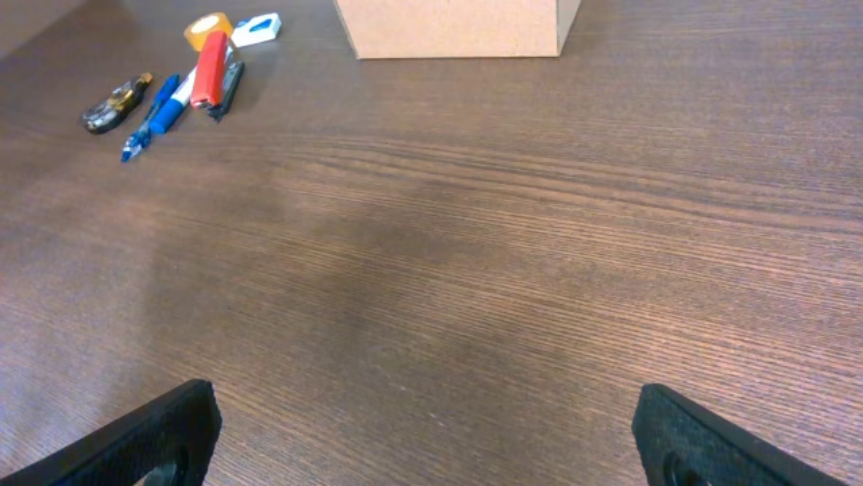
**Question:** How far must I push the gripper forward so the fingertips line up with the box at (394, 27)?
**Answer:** Still 35.0cm.

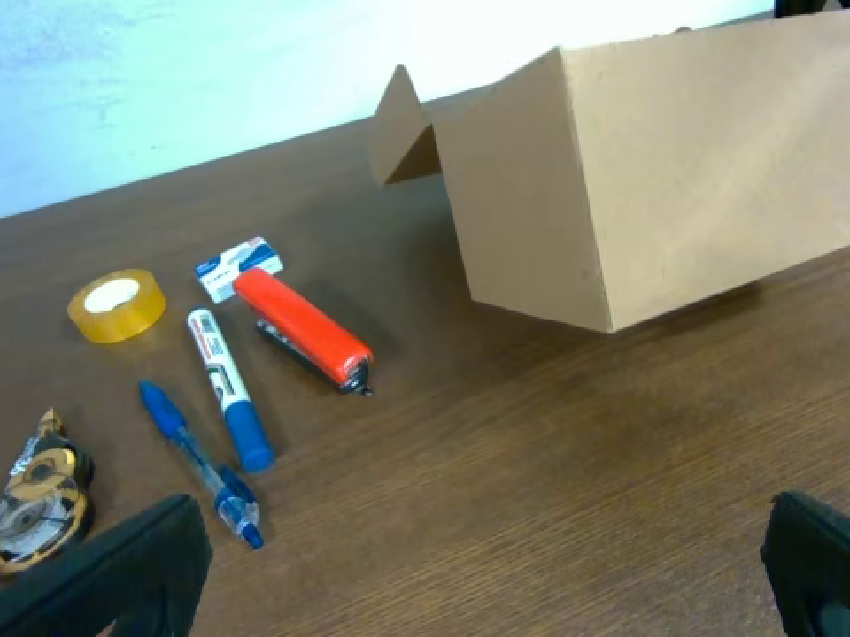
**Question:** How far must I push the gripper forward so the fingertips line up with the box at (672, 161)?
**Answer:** Still 14.9cm.

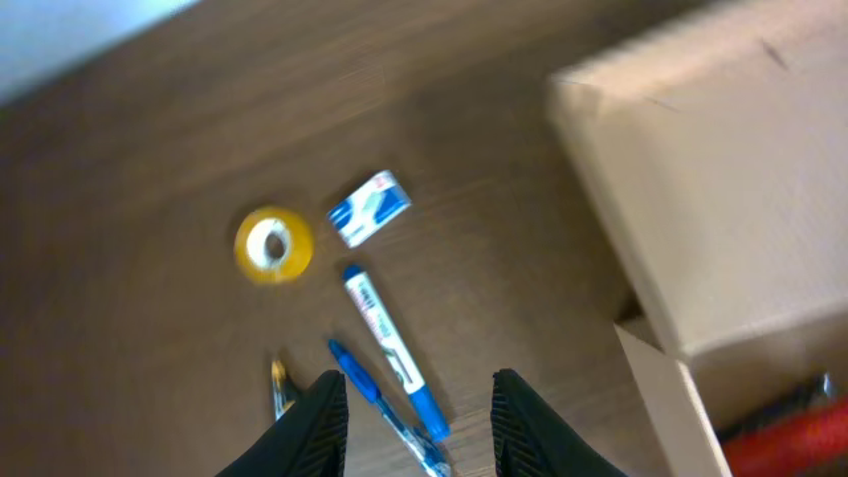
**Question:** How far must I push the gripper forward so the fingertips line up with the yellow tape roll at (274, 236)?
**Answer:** Still 23.6cm.

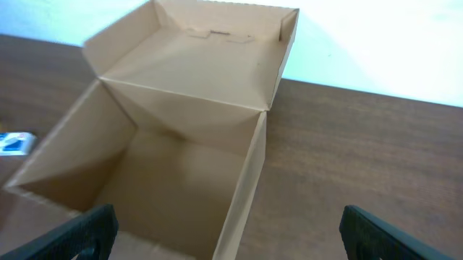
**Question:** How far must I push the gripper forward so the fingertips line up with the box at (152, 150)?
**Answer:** Still 20.3cm.

